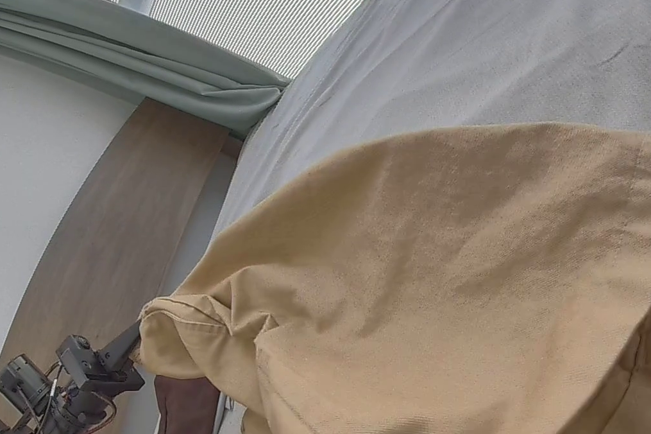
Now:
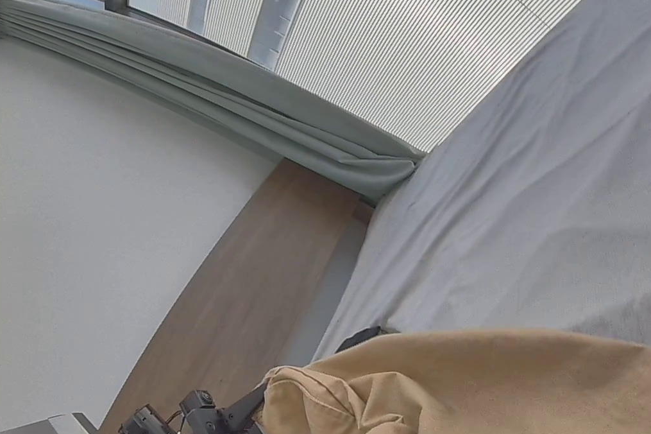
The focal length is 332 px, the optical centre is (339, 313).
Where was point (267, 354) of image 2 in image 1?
[141, 300]
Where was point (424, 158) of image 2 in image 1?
[290, 84]
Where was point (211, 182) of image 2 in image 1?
[70, 131]
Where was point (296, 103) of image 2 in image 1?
[155, 37]
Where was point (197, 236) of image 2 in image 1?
[58, 189]
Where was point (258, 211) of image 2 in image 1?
[119, 155]
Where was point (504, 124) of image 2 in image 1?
[358, 34]
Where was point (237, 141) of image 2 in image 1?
[97, 86]
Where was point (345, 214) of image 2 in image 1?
[213, 150]
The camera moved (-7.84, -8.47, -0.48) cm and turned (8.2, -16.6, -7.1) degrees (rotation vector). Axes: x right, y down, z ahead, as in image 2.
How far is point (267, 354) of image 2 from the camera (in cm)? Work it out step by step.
Same point in image 1: (141, 300)
Lens distortion: too large to triangulate
Depth ≈ 106.5 cm
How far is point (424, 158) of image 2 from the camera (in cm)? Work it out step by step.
Same point in image 1: (290, 84)
Lens distortion: too large to triangulate
Depth ≈ 118.0 cm
